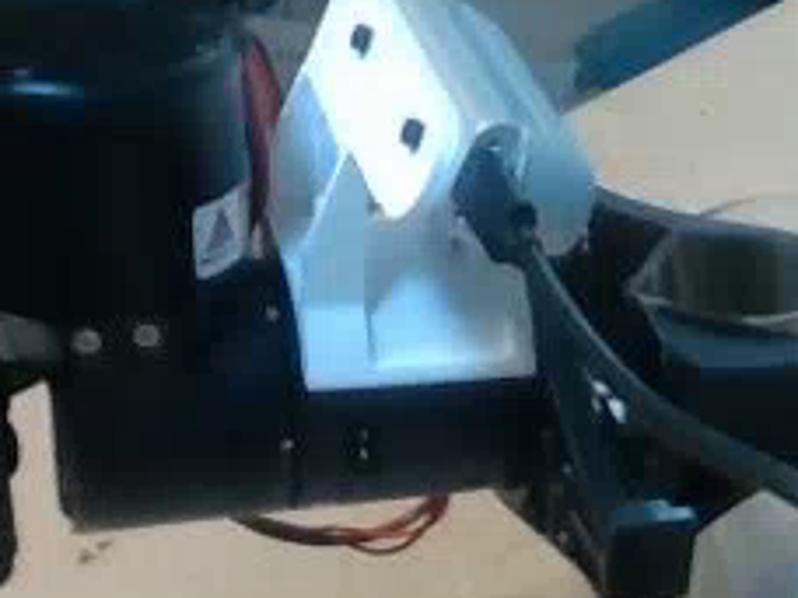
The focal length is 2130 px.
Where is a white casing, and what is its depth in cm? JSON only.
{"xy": [400, 302], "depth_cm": 44.0}
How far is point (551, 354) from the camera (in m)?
0.437
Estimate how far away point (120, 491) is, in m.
0.438
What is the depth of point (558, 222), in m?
0.422
